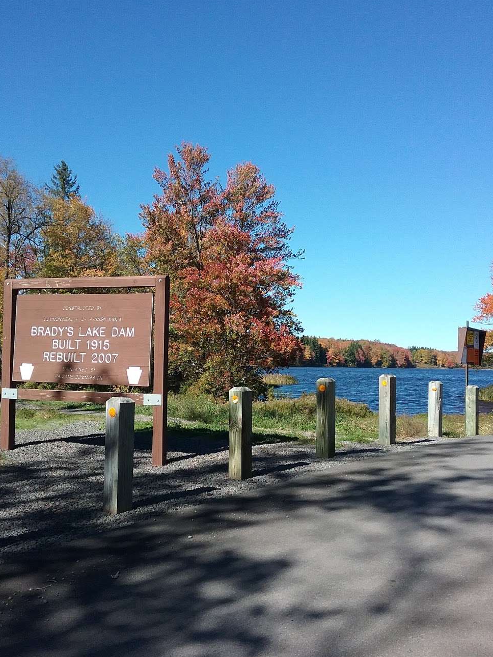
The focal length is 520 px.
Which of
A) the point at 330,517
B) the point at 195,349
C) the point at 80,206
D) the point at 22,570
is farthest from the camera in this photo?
the point at 80,206

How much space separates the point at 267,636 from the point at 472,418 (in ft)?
29.6

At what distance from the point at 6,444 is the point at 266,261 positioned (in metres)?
11.3

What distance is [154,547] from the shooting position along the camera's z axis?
3.74m

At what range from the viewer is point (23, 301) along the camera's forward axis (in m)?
7.62

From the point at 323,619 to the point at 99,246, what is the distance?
3059 centimetres

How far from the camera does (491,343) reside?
32093mm

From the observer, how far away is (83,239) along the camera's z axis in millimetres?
30531

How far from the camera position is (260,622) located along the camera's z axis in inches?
105

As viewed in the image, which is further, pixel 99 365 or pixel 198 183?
pixel 198 183

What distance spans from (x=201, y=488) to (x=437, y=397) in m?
5.80

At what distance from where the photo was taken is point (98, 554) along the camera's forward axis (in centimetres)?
365

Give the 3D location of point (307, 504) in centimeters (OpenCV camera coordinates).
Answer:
(55, 159, 470)

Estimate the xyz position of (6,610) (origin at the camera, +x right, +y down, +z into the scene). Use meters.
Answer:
(-1.34, 1.58, 2.89)

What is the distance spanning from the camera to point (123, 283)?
7.00m

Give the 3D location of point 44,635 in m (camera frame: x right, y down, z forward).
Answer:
(-1.03, 1.56, 2.61)

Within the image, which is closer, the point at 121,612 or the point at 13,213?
the point at 121,612

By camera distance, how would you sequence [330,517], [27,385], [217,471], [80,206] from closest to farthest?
[330,517] < [217,471] < [27,385] < [80,206]

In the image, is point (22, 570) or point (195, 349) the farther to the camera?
point (195, 349)

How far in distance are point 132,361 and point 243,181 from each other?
66.5 ft

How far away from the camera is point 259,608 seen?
9.20 ft

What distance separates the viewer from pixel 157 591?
121 inches

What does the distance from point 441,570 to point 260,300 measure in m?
13.3
